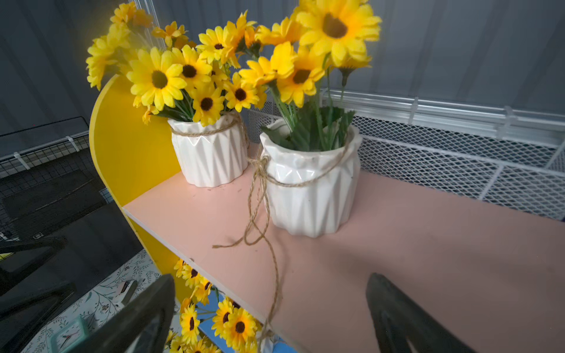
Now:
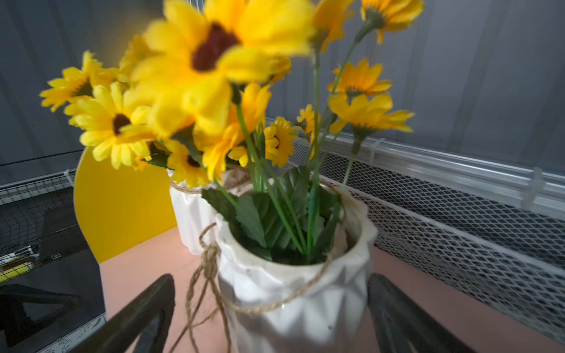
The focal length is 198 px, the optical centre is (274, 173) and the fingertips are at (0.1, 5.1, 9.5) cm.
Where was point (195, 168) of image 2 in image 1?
[206, 112]
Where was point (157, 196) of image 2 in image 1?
[157, 149]
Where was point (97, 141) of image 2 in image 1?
[143, 91]
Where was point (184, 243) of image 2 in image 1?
[190, 181]
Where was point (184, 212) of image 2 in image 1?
[192, 153]
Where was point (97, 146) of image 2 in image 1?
[143, 95]
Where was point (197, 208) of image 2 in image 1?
[202, 149]
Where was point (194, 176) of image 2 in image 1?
[206, 117]
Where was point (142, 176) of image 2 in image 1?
[145, 129]
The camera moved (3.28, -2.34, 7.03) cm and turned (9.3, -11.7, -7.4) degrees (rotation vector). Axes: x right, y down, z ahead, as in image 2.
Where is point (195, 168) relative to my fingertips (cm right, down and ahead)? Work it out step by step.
In image 1: (206, 112)
Lens distortion: small
Without the rotation = (206, 112) rotated by (-9.3, 11.7, 7.4) degrees = (256, 143)
Shift in x = 256 - 195 = 61 px
Pixels from centre = 256 - 274 = -18 px
Depth = (focal length * move right - pixels from centre * move ahead) / shift = (198 * 3.28 - (-18) * 7.03) / 61 = (649.44 - (-126.54)) / 61 = 775.98 / 61 = 12.7 cm
Right of the camera = (x - centre x) * depth / focal length = (195 - 274) * 12.7 / 198 = -5.1 cm
Down from the camera = (y - centre y) * depth / focal length = (168 - 173) * 12.7 / 198 = -0.3 cm
From the fingertips = (right, down, depth) - fingertips = (-5.1, -0.3, 12.7) - (0.1, 5.1, 9.5) = (-5.2, -5.4, 3.2) cm
If I closed now, would that point be between the fingertips? no
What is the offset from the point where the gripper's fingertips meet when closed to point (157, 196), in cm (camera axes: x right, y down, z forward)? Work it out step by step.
In image 1: (157, 149)
Lens distortion: small
Without the rotation = (157, 149) rotated by (-9.3, 11.7, 7.4) degrees = (209, 171)
Shift in x = 209 - 157 = 52 px
Pixels from centre = 209 - 274 = -65 px
Depth = (focal length * move right - pixels from centre * move ahead) / shift = (198 * 3.28 - (-65) * 7.03) / 52 = (649.44 - (-456.95)) / 52 = 1106.39 / 52 = 21.3 cm
Right of the camera = (x - centre x) * depth / focal length = (157 - 274) * 21.3 / 198 = -12.6 cm
Down from the camera = (y - centre y) * depth / focal length = (196 - 173) * 21.3 / 198 = 2.5 cm
From the fingertips = (right, down, depth) - fingertips = (-12.6, 2.5, 21.3) - (0.1, 5.1, 9.5) = (-12.7, -2.6, 11.8) cm
If I closed now, would that point be between the fingertips? no
